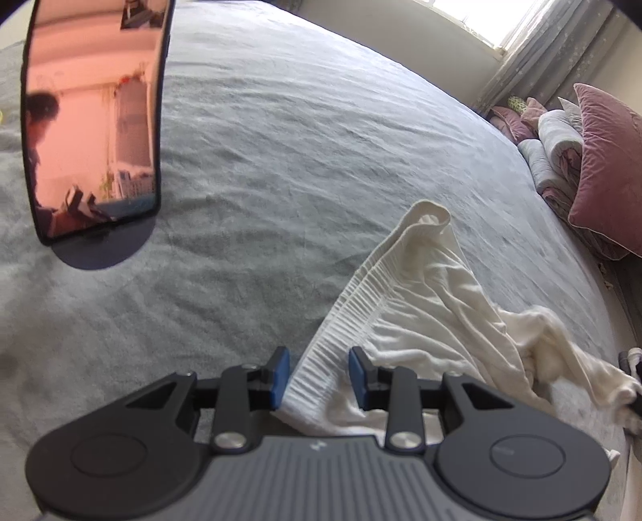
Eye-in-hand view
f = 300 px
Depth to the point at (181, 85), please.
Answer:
Maybe 0.289 meters.
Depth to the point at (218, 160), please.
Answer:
Maybe 0.236 meters.
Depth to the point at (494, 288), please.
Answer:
Maybe 0.302 meters.
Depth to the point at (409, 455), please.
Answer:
Maybe 0.058 meters.
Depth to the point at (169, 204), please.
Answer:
Maybe 0.192 meters.
